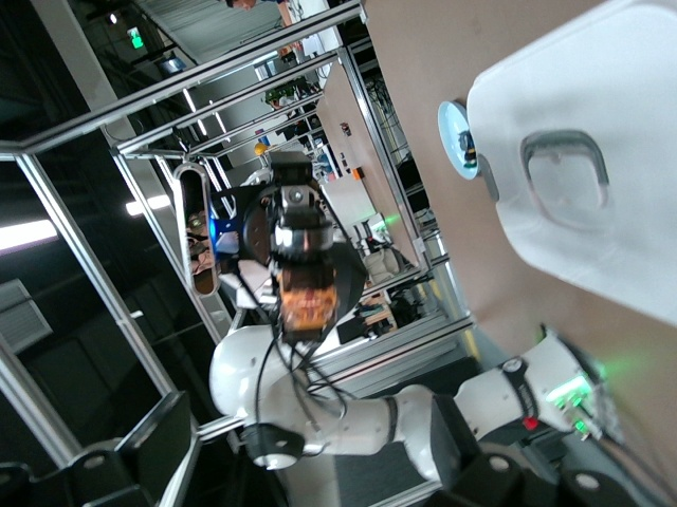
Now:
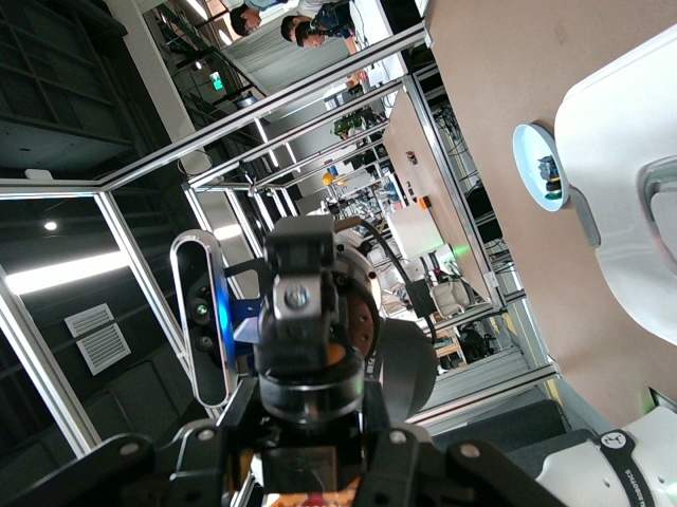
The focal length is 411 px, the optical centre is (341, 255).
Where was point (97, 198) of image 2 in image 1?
[21, 161]
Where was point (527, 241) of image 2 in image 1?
[449, 207]
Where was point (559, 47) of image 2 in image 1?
[475, 36]
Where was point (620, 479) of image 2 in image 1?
[514, 393]
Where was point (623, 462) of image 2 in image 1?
[517, 380]
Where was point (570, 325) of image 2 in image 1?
[484, 279]
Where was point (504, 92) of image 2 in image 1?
[430, 71]
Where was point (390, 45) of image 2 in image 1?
[327, 19]
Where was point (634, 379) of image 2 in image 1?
[530, 320]
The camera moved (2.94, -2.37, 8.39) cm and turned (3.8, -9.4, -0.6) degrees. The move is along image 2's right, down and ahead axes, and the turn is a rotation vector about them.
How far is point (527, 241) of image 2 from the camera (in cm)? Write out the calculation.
Match in image 1: (449, 207)
Lens distortion: small
Corrected for the turn = (449, 207) rotated by (-3.8, 9.4, 0.6) degrees = (525, 234)
Parallax in y = 234 - 241 = -7 px, too small to triangulate
Depth ≈ 110.9 cm
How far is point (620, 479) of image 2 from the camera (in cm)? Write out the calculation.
Match in image 1: (514, 393)
Lens distortion: small
Corrected for the turn = (514, 393) rotated by (-3.8, 9.4, 0.6) degrees = (604, 441)
Parallax in y = 441 - 479 = -38 px
Pixels from centre = 441 - 255 = 186 px
Depth = (focal length · move down - pixels from centre · move ahead) / parallax = (411 · (-2.37) - 186 · 8.39) / (-38) = (-974.07 - 1560.54) / (-38) = -2534.61 / (-38) = 66.7 cm
